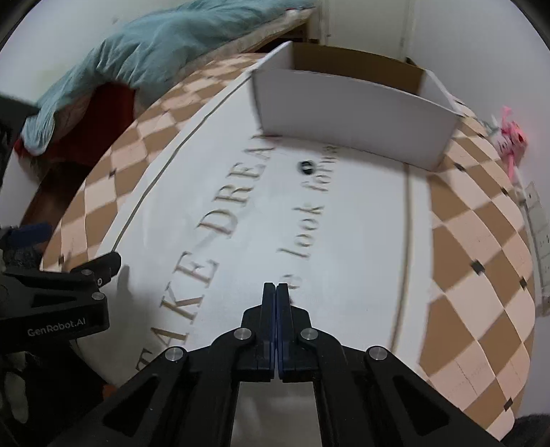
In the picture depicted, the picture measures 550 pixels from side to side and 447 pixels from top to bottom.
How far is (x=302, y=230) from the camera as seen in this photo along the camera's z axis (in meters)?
0.15

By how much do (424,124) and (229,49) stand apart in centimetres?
62.9

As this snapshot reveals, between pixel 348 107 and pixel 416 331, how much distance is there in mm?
174

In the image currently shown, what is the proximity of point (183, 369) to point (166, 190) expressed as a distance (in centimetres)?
16.3

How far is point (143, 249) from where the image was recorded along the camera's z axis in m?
0.15

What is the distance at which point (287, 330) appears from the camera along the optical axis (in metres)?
0.08

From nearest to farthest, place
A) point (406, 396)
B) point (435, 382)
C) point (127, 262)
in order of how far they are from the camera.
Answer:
point (406, 396), point (435, 382), point (127, 262)

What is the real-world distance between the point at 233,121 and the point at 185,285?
0.18 meters

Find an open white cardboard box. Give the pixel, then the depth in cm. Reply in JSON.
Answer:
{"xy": [352, 123], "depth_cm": 16.8}

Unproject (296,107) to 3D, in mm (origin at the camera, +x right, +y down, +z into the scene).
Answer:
(19, -101, 172)

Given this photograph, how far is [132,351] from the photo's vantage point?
0.11 meters

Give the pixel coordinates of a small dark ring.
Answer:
(306, 166)

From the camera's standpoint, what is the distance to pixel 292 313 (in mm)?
90

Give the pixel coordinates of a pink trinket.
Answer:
(511, 136)

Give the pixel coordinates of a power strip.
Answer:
(541, 240)

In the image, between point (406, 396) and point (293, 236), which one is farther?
point (293, 236)

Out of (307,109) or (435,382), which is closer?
(435,382)

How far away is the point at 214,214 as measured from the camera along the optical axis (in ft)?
0.54

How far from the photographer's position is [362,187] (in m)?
0.17

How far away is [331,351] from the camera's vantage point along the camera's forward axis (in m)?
0.06

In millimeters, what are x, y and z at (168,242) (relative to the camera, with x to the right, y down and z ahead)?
(-81, 14, 153)
